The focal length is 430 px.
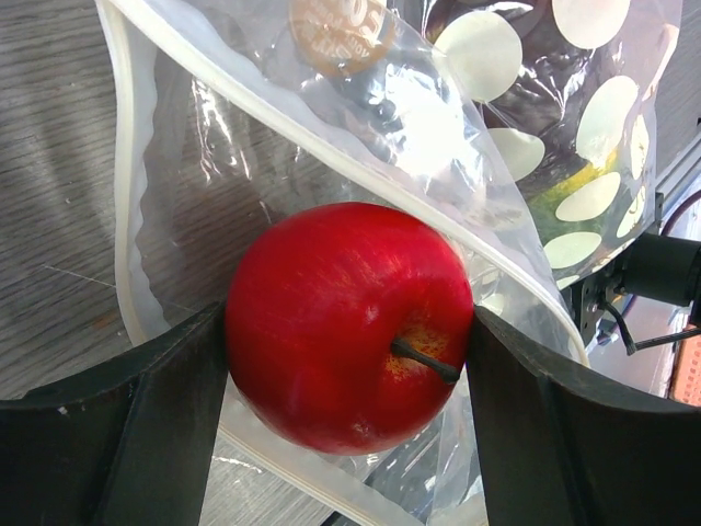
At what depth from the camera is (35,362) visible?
0.123 meters

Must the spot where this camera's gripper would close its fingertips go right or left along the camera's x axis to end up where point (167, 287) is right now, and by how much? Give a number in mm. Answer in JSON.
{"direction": "left", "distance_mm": 59}

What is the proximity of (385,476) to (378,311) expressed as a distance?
0.629 feet

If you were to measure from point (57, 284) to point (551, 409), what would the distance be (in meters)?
0.131

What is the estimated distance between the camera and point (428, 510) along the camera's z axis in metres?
0.302

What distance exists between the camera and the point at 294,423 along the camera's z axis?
11.1 cm

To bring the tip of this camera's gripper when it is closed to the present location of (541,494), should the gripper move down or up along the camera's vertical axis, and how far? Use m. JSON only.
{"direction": "down", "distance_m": 0.029}

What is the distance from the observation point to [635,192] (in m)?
0.192

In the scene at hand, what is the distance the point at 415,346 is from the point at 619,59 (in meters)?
0.130

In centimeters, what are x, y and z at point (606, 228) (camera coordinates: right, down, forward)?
(11.8, -1.7, 19.7)

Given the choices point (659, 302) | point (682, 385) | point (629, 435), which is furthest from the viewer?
point (682, 385)

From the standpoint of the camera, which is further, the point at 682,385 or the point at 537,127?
the point at 682,385

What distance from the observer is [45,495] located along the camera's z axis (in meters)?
0.062

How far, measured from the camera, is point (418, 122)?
0.136 meters

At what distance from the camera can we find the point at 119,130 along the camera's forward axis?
0.403 feet

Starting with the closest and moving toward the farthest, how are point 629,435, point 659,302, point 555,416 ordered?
1. point 629,435
2. point 555,416
3. point 659,302

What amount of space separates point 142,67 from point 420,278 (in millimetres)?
99

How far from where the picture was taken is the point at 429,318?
0.378 feet

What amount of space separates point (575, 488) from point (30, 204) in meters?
0.141

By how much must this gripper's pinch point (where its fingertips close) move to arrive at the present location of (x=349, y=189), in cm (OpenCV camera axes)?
(0.2, -4.9, 3.4)

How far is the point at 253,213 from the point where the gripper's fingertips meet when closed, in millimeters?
50

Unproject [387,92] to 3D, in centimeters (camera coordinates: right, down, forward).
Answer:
(1.1, -5.3, 13.0)

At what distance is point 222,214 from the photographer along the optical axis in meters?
0.150

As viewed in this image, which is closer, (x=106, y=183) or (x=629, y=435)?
(x=629, y=435)

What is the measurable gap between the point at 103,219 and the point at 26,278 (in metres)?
0.025

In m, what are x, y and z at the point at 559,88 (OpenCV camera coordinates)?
(0.072, -0.061, 0.148)
